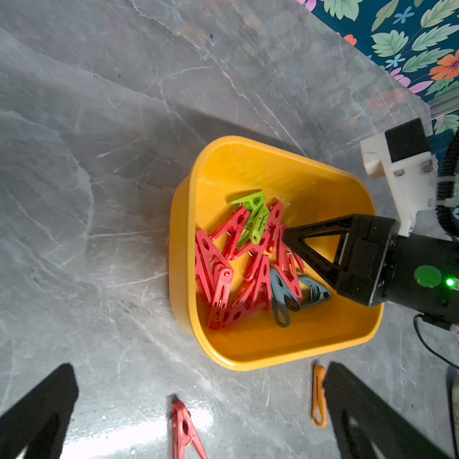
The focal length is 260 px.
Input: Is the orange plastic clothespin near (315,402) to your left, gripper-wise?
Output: no
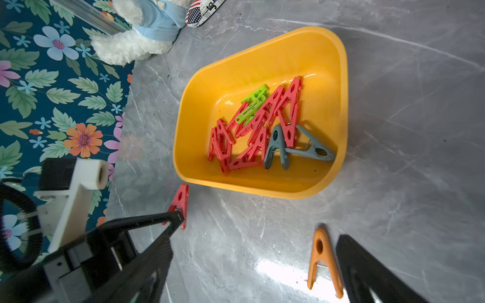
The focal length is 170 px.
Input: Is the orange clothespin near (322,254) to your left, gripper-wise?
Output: no
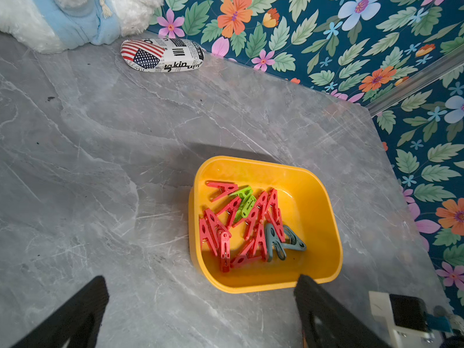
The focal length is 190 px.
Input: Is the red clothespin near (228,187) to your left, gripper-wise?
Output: no
